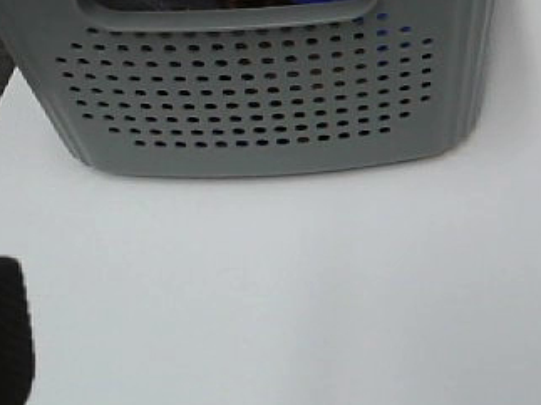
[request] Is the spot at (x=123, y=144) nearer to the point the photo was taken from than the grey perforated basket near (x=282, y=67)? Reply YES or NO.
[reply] NO
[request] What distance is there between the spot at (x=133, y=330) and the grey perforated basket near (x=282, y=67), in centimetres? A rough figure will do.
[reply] 15 centimetres
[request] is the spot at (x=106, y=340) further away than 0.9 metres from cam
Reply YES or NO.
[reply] NO
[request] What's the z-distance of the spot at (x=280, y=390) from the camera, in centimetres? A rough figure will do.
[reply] 39 centimetres
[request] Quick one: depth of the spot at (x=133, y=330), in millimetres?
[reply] 417 millimetres
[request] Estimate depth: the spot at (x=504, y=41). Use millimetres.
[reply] 488 millimetres
